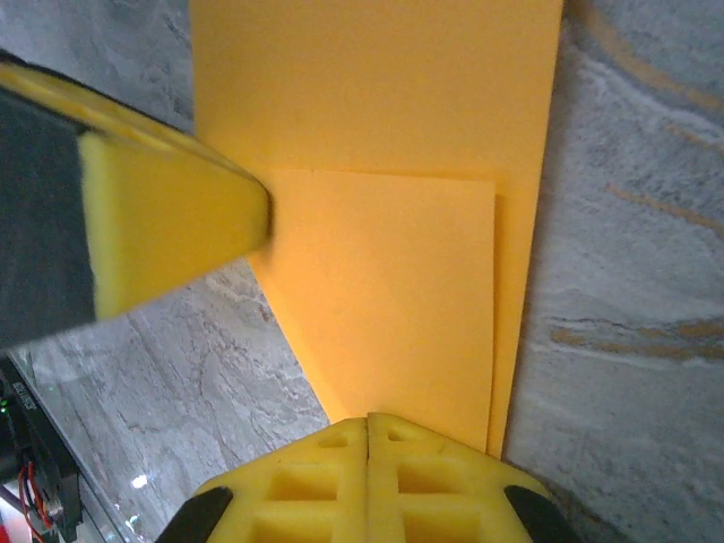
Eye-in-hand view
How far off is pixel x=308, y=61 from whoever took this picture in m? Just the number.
0.088
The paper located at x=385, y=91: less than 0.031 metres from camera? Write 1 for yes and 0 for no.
0
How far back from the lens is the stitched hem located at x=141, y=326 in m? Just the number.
no stitched hem visible
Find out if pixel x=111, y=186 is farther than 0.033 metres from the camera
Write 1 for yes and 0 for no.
1
